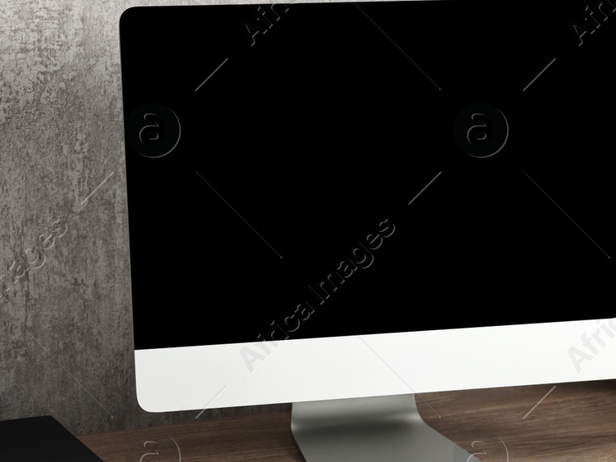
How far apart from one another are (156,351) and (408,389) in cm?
27

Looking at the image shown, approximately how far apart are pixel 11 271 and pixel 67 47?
0.27 metres

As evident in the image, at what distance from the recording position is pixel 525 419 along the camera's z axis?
1.40 meters

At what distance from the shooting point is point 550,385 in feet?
5.01

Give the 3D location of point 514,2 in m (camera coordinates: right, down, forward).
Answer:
(0.22, -0.25, 1.25)

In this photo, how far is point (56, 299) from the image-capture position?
4.60 ft

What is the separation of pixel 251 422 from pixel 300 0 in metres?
0.53

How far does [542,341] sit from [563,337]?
0.03m

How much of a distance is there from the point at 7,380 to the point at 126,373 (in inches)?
5.8

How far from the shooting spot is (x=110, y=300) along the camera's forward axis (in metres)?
1.43

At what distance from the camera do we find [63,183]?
139 centimetres

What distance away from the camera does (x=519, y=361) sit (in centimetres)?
125

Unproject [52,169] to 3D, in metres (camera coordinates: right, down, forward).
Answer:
(-0.31, -0.07, 1.38)

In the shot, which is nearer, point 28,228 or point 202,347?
point 202,347

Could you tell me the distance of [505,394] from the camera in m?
1.51

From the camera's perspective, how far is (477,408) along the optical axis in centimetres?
145

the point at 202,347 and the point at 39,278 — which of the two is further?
the point at 39,278

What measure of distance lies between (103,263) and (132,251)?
27cm

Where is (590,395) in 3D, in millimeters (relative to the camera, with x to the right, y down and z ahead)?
(371, 216, 1490)

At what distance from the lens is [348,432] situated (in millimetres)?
1305
